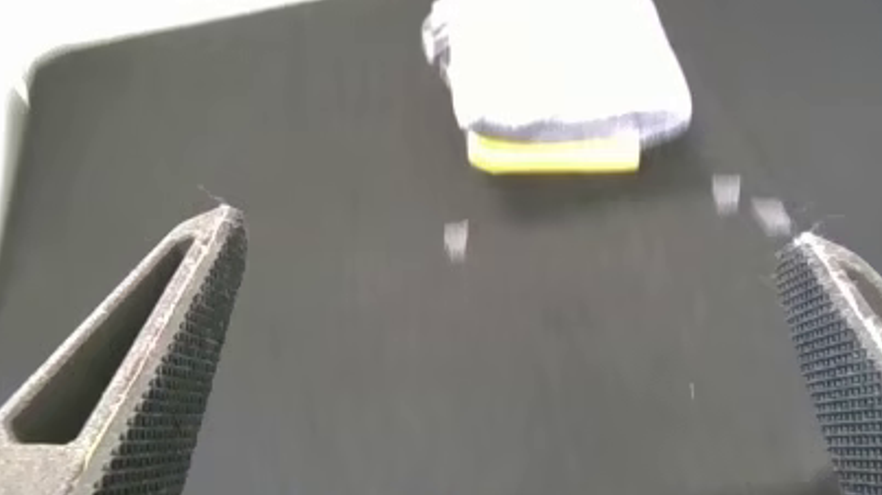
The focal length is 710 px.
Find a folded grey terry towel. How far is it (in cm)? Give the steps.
Pixel: (552, 55)
Endpoints: (452, 98), (672, 51)
Apparent span = sqrt((672 - 452)^2 + (98 - 51)^2) = 225 px
True span: about 18.1 cm
Depth = focal length * true span / apparent span = 710 * 18.1 / 225 = 57.1 cm
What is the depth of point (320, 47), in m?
0.721
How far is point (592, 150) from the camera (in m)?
0.553
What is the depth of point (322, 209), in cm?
57.7
